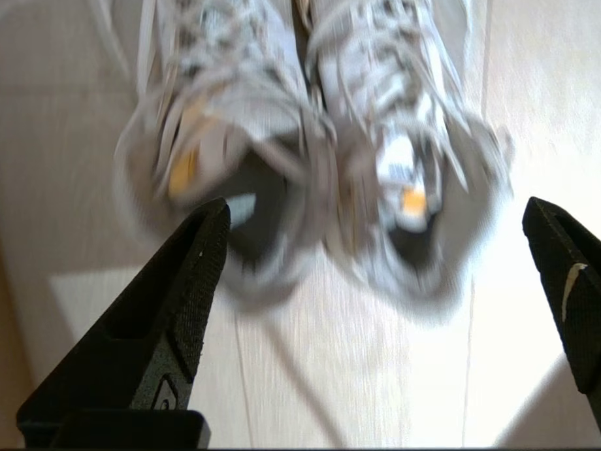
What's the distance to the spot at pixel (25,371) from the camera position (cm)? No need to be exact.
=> 33
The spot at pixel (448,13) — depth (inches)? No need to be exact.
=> 11
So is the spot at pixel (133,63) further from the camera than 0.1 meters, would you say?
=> yes
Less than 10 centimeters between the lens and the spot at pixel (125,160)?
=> no
